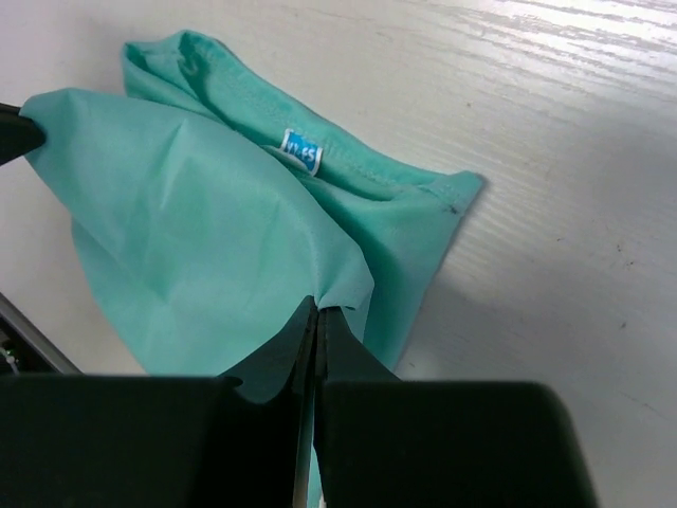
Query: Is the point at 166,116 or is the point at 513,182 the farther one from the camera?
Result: The point at 166,116
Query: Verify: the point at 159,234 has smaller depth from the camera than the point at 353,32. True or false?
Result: False
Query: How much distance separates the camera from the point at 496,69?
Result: 5.7 inches
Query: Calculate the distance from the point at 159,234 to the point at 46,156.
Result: 2.9 inches
